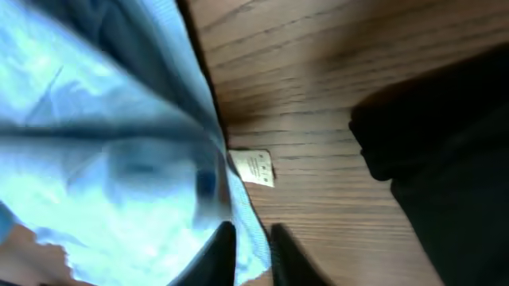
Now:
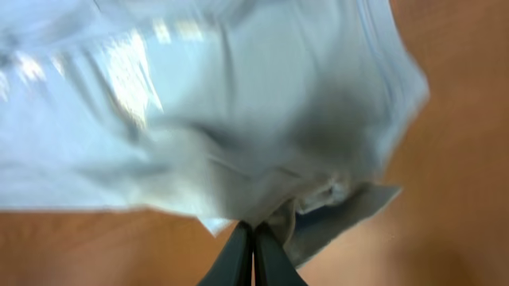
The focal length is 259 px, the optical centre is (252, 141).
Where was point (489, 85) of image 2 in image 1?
[346, 266]
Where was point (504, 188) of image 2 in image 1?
out of view
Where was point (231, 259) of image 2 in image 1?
on the gripper
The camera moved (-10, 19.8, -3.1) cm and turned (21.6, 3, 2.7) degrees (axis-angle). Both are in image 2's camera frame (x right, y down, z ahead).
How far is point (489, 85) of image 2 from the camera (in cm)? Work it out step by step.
Same point in image 1: (346, 266)
Lens distortion: small
With the camera's turn undone = (346, 266) rotated by (-21.6, -3, -2.7) degrees = (368, 410)
Parallax in y = 410 - 85 = 325 px
Pixels from centre = 410 - 141 = 269 px
Depth = (focal length × move down - pixels from centre × move ahead) / parallax = (259 × 19.8 - 269 × (-3.1)) / 325 = (5128.2 - (-833.9)) / 325 = 5962.1 / 325 = 18.3 cm
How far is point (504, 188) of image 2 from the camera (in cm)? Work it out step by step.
Same point in image 1: out of view, so can't triangulate
Estimated depth ≈ 19.8 cm
